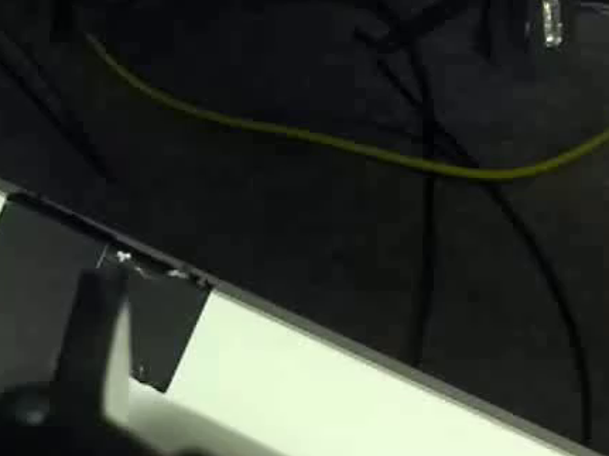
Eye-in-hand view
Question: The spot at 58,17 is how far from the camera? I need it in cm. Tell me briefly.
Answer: The spot at 58,17 is at a depth of 129.4 cm.

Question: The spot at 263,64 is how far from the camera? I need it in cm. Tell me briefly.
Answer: The spot at 263,64 is at a depth of 128.8 cm.

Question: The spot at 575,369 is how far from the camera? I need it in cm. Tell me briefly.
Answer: The spot at 575,369 is at a depth of 135.3 cm.

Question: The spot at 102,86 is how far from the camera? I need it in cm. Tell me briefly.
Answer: The spot at 102,86 is at a depth of 130.3 cm.

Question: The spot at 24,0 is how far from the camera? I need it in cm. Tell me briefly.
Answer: The spot at 24,0 is at a depth of 44.9 cm.

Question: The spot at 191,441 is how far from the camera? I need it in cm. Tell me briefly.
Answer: The spot at 191,441 is at a depth of 47.1 cm.

